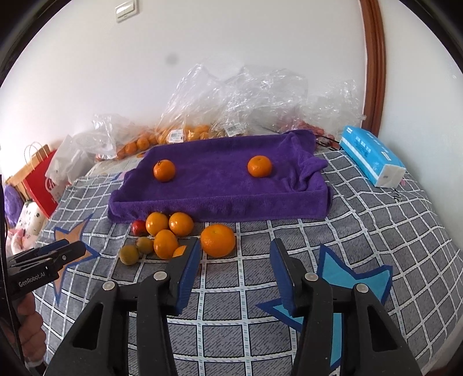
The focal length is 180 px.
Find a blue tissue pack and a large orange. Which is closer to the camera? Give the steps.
Blue tissue pack: at (383, 169), depth ≈ 22.9 cm
Large orange: at (217, 238), depth ≈ 19.3 cm
Depths: 19.3 < 22.9
Closer: large orange
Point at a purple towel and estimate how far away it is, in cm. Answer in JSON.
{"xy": [213, 187], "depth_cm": 29.8}
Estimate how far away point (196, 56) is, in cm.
38.8
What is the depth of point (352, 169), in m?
0.293
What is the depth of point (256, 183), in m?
0.293
